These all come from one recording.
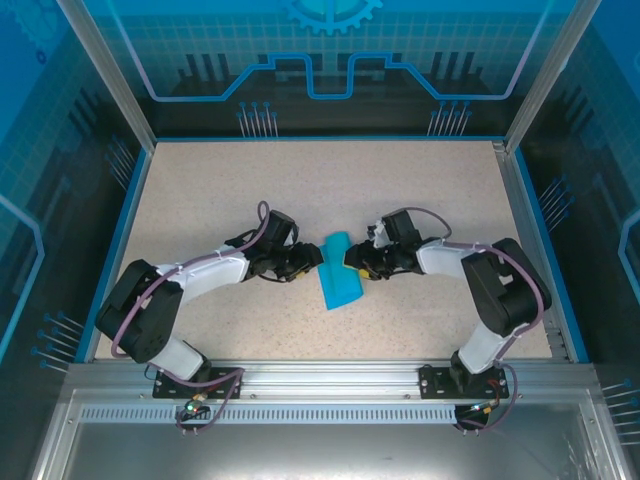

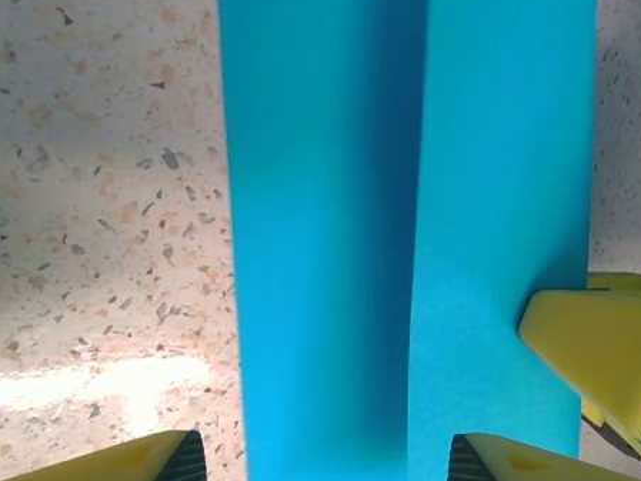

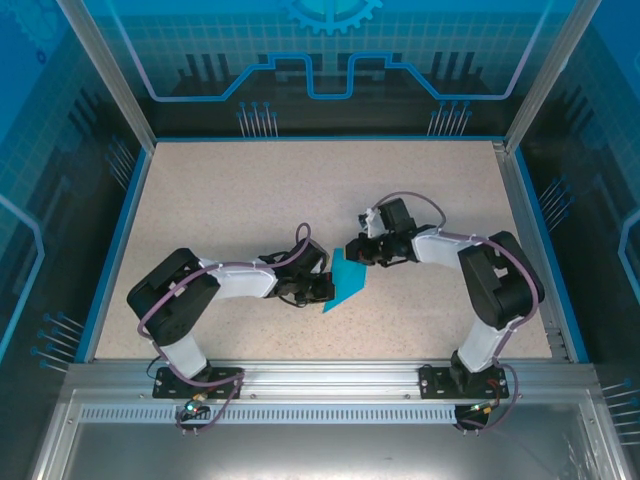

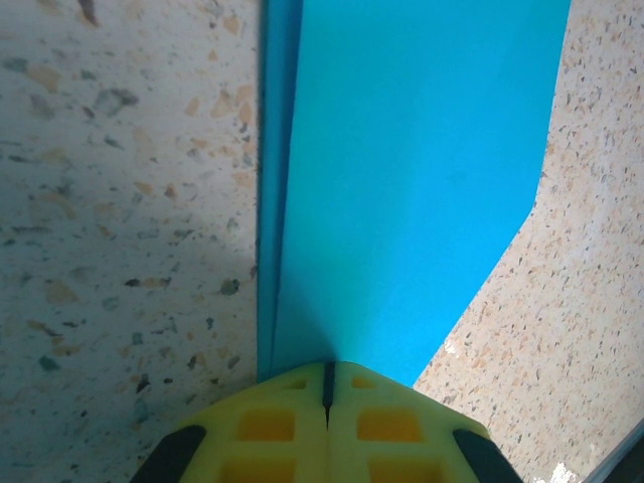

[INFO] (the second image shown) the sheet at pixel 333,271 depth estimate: 15.7 cm.
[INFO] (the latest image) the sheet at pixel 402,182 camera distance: 8.9 cm.
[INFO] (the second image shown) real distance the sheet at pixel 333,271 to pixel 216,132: 5.1 cm.
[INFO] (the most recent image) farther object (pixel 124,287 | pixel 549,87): Pixel 549,87.
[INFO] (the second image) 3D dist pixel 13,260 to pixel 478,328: 11.7 cm.
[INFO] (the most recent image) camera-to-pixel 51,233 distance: 5.7 cm.
